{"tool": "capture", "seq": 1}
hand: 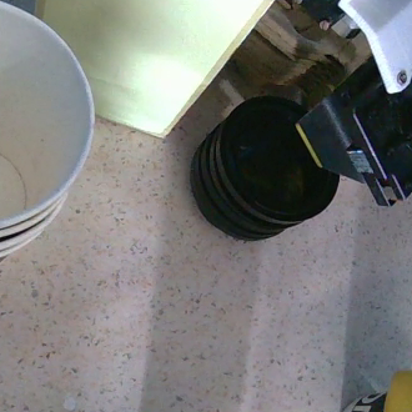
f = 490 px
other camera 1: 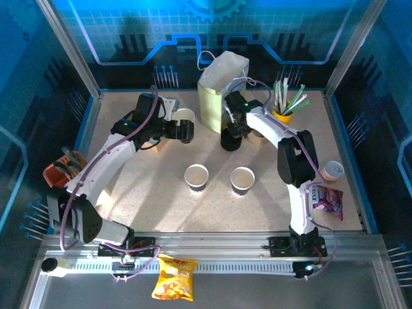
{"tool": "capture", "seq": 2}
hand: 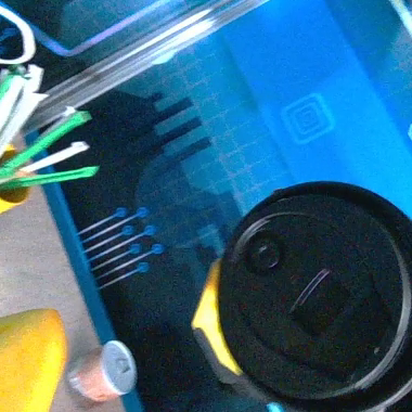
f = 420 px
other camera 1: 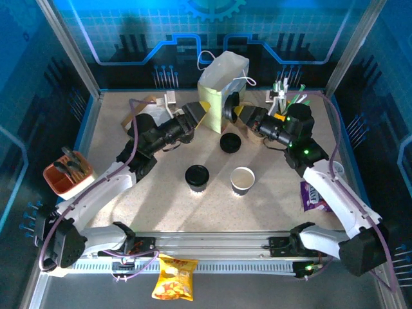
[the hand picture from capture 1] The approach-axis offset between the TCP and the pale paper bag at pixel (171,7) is 7.9 inches.
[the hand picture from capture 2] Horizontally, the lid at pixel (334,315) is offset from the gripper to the right.
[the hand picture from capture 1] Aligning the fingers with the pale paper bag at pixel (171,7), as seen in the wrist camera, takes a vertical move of 2.2 inches up.
